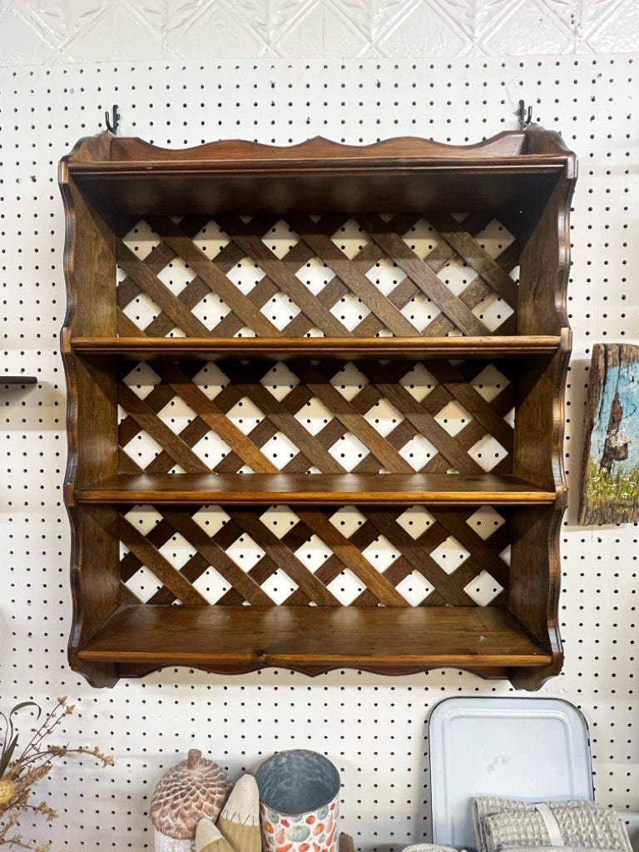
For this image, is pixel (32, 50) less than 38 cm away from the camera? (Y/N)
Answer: N
